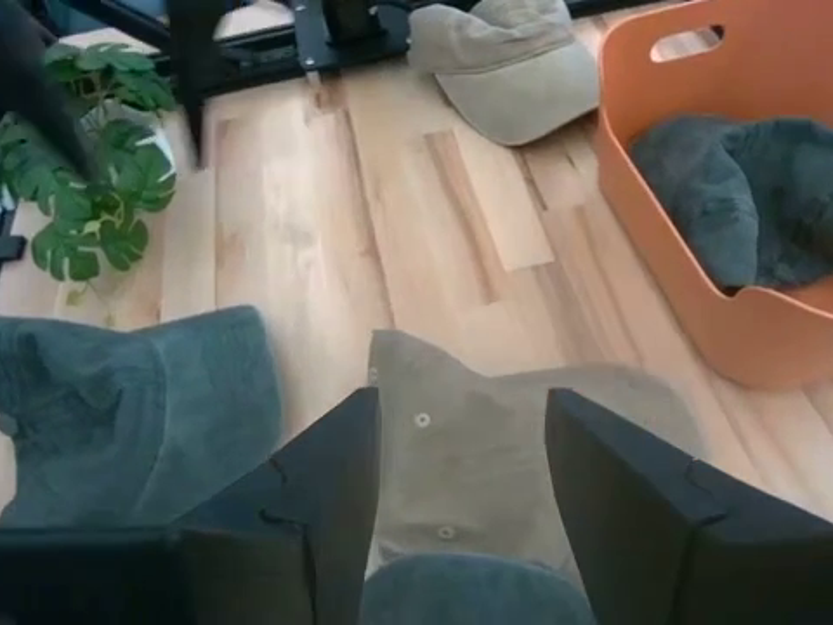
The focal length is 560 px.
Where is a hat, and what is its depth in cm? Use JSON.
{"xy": [139, 410], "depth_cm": 35.0}
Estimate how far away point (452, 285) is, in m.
0.44
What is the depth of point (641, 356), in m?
0.39
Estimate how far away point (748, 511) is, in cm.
6.2
